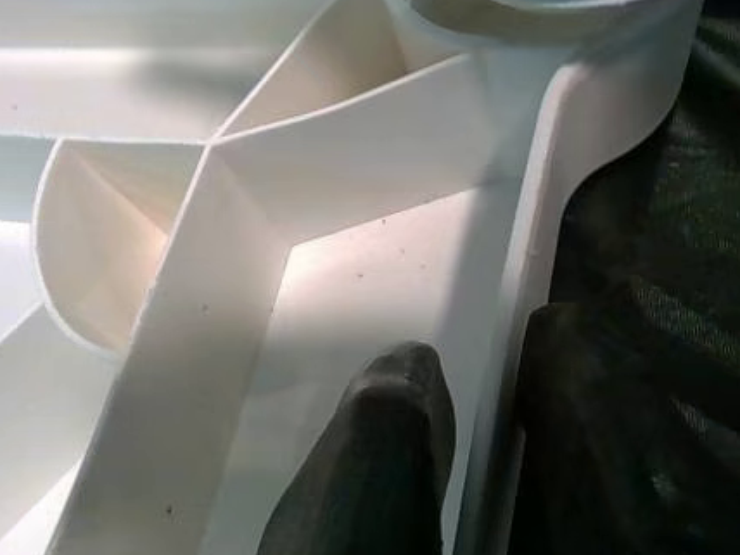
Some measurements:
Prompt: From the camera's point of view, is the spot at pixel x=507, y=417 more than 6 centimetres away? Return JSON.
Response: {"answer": true}

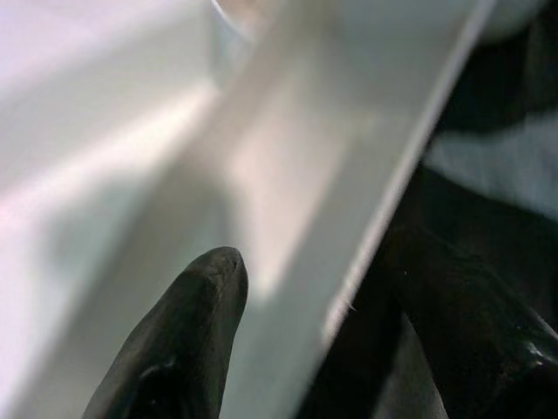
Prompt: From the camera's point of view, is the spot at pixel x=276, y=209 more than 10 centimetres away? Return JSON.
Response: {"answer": true}

